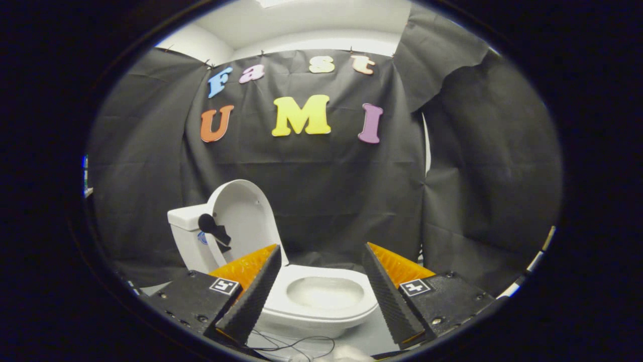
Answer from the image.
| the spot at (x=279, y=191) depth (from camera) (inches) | 41.8 |
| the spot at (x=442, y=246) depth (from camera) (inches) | 24.6 |
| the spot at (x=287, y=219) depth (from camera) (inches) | 43.6 |
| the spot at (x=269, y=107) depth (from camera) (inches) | 38.0 |
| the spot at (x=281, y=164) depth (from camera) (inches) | 40.7 |
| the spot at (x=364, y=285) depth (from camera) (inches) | 17.9 |
